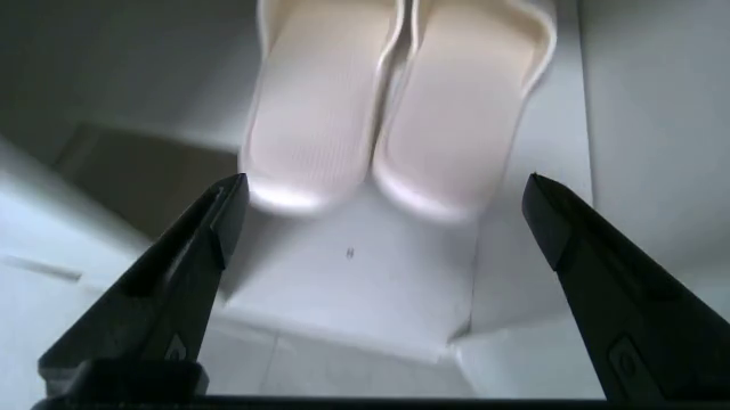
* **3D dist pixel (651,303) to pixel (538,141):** 15.4 centimeters
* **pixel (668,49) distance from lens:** 17.2 centimeters
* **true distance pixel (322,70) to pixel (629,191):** 16.8 centimeters
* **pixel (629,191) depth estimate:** 17.8 centimeters
